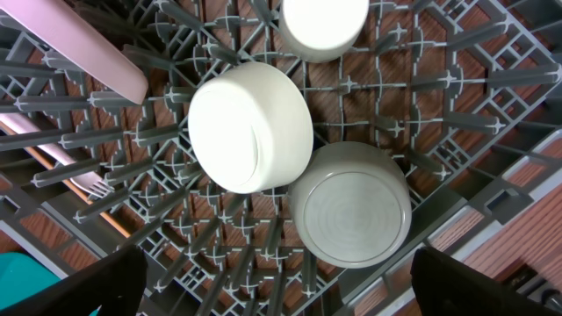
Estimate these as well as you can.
To center on the cup located at [324, 21], the arm must translate right.
The gripper's remaining advance to be level with the cup located at [324, 21] is 143 millimeters.
Looking through the wrist camera, the vertical separation between the gripper's forward line and the cup located at [324, 21] is 75 millimeters up.
